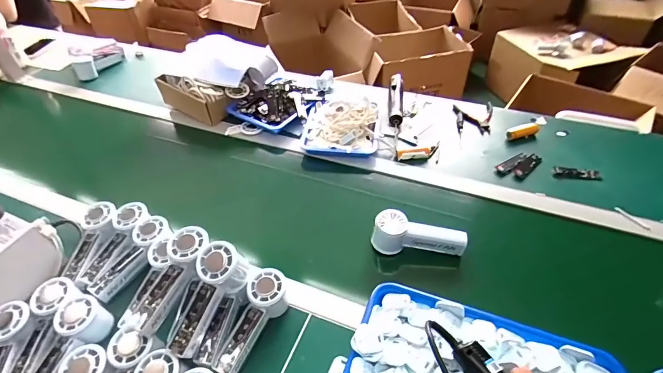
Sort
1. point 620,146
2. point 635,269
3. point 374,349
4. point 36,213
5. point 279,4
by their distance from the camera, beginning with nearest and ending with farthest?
point 374,349 → point 635,269 → point 36,213 → point 620,146 → point 279,4

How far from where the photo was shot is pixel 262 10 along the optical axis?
7.554ft

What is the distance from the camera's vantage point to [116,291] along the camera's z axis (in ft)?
1.953

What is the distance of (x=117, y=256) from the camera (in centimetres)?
62.3

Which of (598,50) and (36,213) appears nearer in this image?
(36,213)

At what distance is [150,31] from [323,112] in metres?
2.167

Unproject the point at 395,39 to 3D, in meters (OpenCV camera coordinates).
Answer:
(0.370, -0.852, 2.153)

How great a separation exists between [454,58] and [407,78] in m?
0.432

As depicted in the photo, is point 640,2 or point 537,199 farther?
point 640,2

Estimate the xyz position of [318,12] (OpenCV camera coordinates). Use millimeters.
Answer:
(-70, -940, 2006)

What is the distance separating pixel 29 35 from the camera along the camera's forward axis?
1417 mm

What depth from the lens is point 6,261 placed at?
567 mm

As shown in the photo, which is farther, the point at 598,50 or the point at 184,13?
the point at 184,13

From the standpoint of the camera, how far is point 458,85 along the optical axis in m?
1.824

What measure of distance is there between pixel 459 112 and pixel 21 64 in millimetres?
1319

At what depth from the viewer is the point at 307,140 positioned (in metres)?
0.830

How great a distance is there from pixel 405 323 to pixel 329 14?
1.918 m

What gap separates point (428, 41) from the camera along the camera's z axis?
1.944 meters

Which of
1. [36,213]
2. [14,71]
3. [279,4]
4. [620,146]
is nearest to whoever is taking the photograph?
[36,213]

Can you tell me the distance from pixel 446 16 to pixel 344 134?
1.644 metres

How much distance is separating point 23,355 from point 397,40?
2.113 meters

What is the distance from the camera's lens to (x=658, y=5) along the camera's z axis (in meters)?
1.702

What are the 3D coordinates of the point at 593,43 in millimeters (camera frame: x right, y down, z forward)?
(1160, -635, 1639)
